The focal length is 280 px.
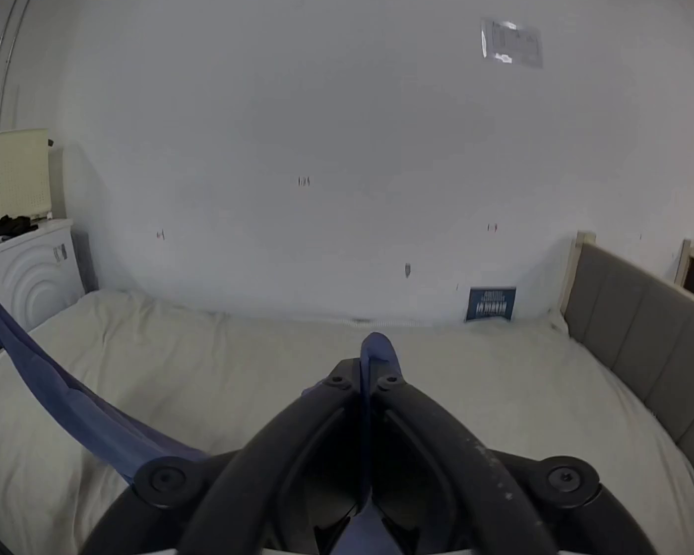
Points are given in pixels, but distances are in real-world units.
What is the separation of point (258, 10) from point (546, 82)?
1006 millimetres

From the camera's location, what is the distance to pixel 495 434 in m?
0.46

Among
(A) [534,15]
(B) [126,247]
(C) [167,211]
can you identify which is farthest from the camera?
(B) [126,247]

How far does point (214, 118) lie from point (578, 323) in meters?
1.38

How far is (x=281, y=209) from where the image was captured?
87.5cm

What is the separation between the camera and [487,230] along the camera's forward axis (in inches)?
31.94

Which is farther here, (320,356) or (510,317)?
(510,317)

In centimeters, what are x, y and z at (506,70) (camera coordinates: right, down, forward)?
(48.9, -63.0, 60.9)

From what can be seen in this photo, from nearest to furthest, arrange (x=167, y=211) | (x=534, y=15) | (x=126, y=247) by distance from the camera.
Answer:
(x=534, y=15) → (x=167, y=211) → (x=126, y=247)

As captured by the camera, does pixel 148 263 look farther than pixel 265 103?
Yes

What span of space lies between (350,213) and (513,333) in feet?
2.13

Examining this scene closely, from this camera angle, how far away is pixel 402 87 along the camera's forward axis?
68.8cm

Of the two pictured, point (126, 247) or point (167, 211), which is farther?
point (126, 247)

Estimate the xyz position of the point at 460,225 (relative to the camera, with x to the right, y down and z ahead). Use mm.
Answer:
(354, -158, 818)

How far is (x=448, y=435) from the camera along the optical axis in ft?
0.21

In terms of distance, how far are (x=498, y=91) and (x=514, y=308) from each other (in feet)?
2.44

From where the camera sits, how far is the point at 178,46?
0.70m

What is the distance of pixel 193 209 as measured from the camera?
92.1cm

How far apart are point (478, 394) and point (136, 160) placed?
1421 millimetres

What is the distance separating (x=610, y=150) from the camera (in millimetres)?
626

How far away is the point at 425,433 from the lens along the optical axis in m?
0.07

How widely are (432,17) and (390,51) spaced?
0.629 ft

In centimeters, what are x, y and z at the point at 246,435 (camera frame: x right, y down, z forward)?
(-20.3, 32.0, 49.5)
